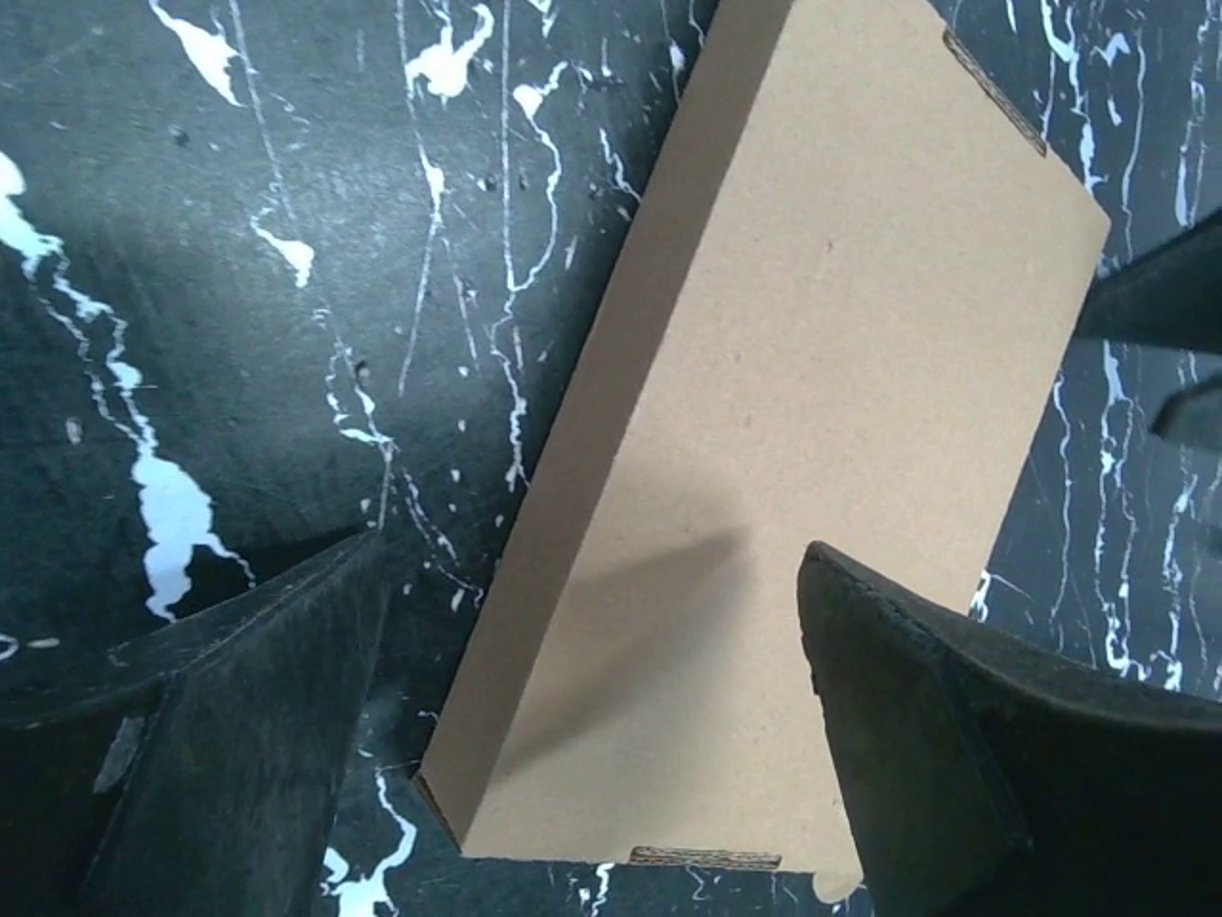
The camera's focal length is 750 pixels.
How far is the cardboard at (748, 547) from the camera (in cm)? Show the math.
True span ≈ 19.5 cm
Opposite edges: (627, 861), (946, 40)
Apparent span = sqrt((946 - 627)^2 + (861 - 40)^2) = 881 px
Depth = focal length * true span / apparent span = 750 * 19.5 / 881 = 16.6 cm
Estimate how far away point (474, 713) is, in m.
0.15
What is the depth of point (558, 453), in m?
0.16
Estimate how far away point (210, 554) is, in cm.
13.7
